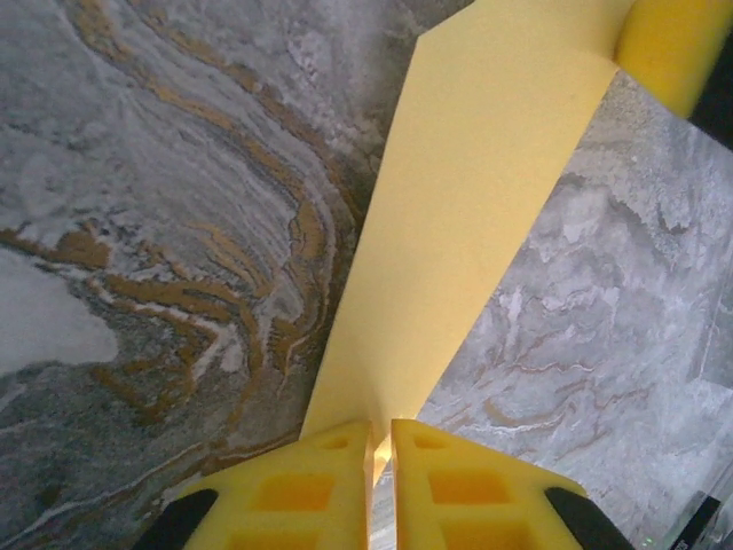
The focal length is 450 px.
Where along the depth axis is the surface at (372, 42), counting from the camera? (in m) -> Approximately 0.072 m.
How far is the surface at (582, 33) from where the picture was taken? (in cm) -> I'd estimate 10.4 cm.
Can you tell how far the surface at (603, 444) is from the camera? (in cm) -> Roughly 18.9 cm from the viewpoint.
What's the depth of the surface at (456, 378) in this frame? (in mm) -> It's roughly 109 mm from the lens.
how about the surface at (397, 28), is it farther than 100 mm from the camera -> No.
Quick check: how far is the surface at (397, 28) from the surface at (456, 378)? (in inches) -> roughly 3.0 in
